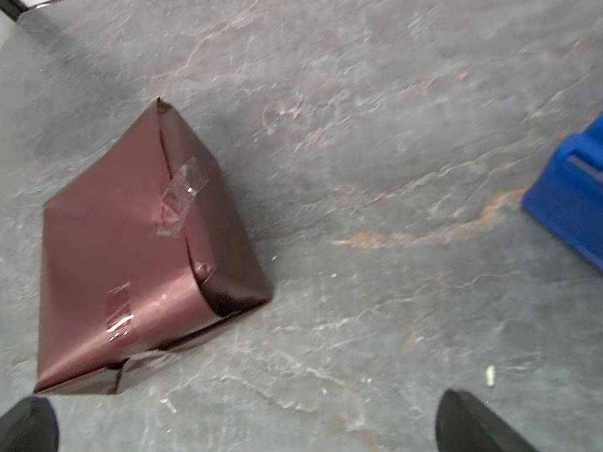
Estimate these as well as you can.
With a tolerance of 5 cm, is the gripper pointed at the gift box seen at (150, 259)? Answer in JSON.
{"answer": false}
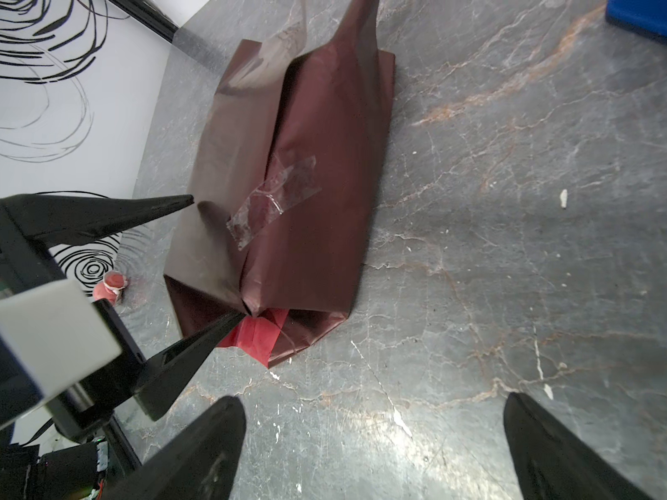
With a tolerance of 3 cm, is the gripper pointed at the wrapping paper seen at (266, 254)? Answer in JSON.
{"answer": false}
